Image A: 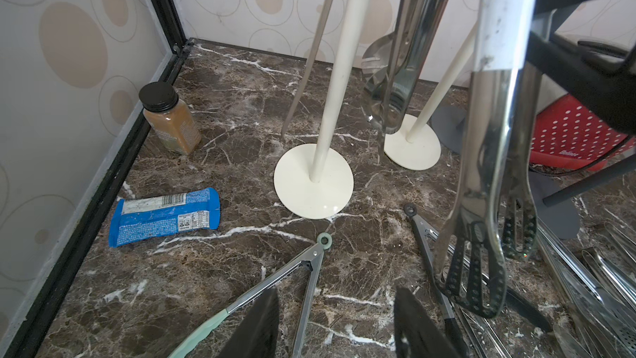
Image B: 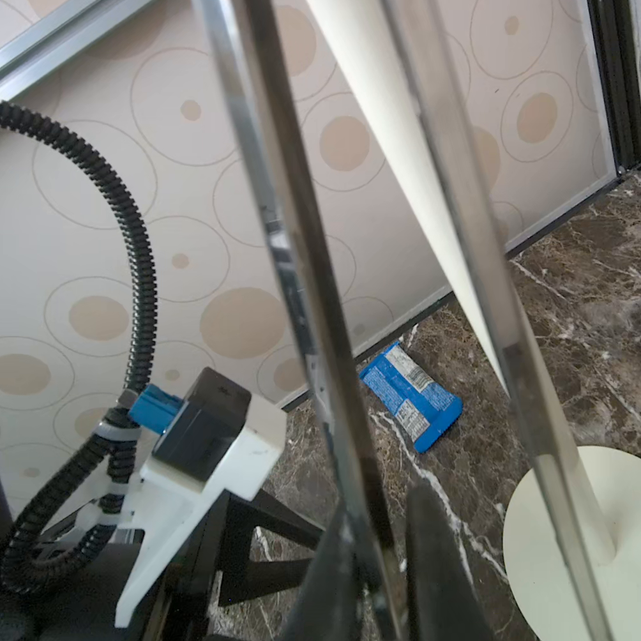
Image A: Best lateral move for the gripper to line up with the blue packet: left.
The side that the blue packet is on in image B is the right.
